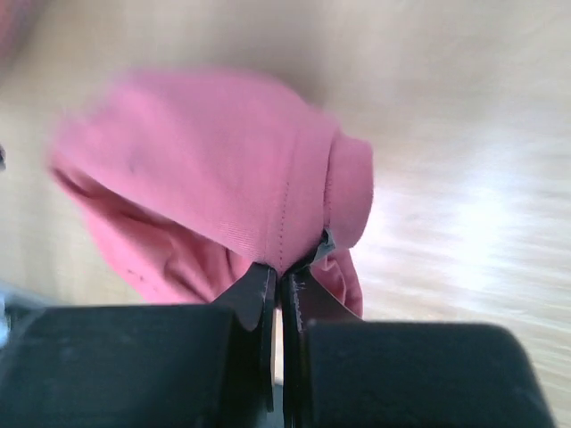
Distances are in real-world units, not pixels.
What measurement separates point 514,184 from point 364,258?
158mm

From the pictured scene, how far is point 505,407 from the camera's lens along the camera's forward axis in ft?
0.10

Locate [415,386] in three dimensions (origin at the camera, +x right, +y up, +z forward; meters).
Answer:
(0.011, -0.015, 0.030)

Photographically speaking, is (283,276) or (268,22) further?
(268,22)

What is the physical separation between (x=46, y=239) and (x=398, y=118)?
0.50 m

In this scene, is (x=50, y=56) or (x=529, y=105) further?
(x=50, y=56)

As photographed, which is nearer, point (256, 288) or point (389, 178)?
point (256, 288)

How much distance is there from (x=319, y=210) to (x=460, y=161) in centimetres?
25.4

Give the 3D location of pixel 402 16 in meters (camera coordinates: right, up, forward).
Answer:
(0.105, 0.178, 0.313)

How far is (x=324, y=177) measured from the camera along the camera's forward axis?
13.6cm

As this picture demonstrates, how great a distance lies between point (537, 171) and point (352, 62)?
0.20 m

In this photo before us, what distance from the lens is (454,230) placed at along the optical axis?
1.128ft

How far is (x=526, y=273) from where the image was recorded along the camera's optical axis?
334 millimetres

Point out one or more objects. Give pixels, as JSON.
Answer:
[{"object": "shirt", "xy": [223, 169]}]

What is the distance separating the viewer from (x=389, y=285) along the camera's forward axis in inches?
14.75

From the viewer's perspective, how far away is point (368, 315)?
0.39 meters

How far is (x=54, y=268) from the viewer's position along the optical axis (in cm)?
50.6

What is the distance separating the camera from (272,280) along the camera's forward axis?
10.6cm
